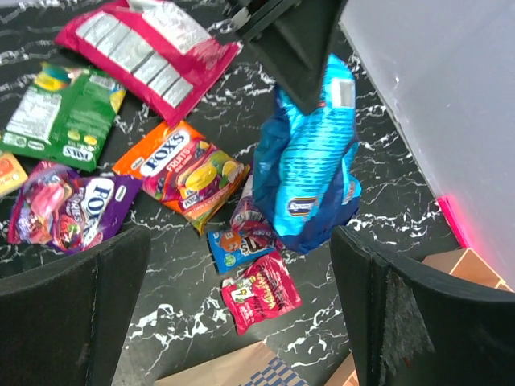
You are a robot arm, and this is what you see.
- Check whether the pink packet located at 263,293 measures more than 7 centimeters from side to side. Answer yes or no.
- yes
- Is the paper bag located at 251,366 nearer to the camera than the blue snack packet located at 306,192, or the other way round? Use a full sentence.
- The blue snack packet located at 306,192 and the paper bag located at 251,366 differ in depth, and the closer of them is the blue snack packet.
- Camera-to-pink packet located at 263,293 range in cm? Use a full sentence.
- The pink packet located at 263,293 has a depth from the camera of 45.7 centimeters.
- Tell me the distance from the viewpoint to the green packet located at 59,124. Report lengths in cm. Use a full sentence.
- The green packet located at 59,124 has a depth from the camera of 46.4 centimeters.
